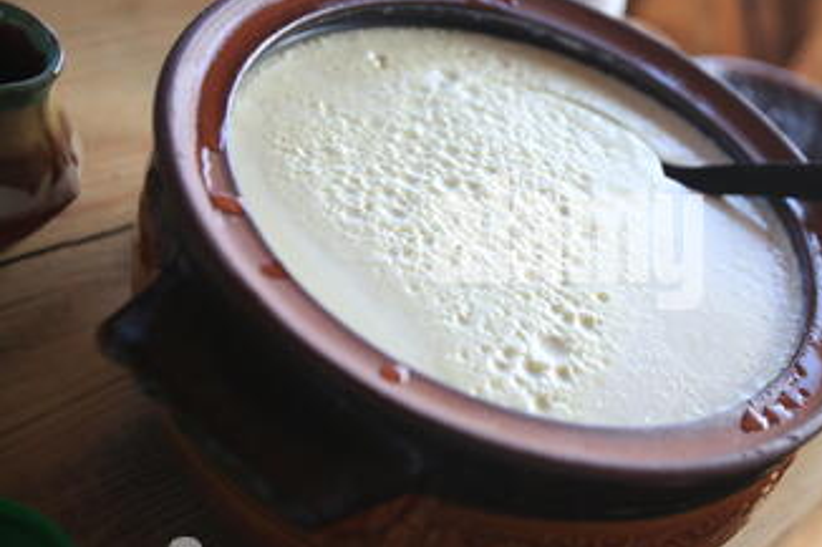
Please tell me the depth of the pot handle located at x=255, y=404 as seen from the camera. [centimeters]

That's 51 centimeters.

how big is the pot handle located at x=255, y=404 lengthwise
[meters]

It comes to about 0.11 meters.

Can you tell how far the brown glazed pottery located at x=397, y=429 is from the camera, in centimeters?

Maybe 50 centimeters.

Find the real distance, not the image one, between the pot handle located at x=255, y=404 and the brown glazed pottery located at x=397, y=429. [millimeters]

Roughly 52 millimeters in a straight line.

